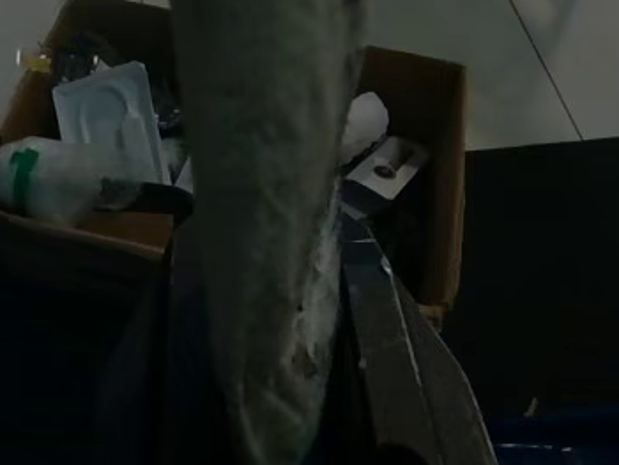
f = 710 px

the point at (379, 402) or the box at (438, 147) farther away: the box at (438, 147)
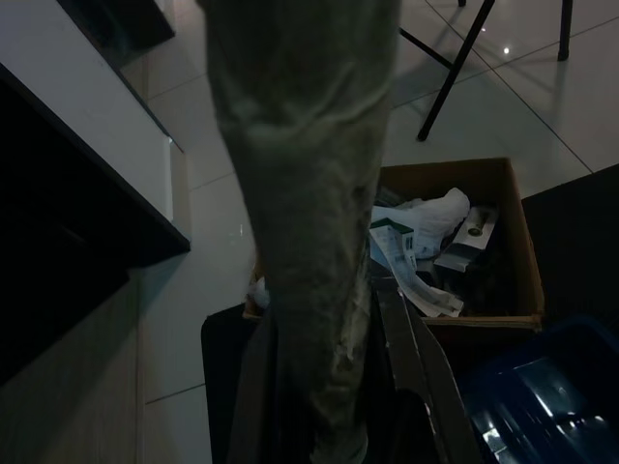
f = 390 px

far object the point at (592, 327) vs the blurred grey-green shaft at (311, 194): the point at (592, 327)
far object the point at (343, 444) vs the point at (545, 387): the point at (545, 387)
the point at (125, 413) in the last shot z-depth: 29.8 inches
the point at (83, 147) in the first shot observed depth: 23.4 inches
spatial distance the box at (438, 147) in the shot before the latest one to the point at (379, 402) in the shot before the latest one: 26.3 inches
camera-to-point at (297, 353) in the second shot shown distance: 2.4 inches
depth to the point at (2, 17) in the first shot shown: 34.5 inches
